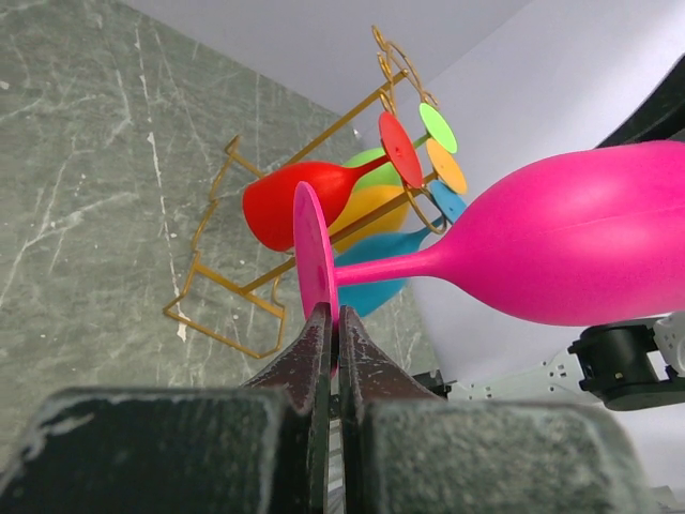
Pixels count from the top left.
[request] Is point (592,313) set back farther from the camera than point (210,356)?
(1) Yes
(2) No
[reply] (2)
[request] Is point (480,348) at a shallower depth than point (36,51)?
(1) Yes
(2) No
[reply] (2)
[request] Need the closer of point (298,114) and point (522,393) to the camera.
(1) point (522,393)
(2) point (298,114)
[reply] (1)
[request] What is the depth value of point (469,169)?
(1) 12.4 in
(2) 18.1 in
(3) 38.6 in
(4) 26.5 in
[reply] (3)
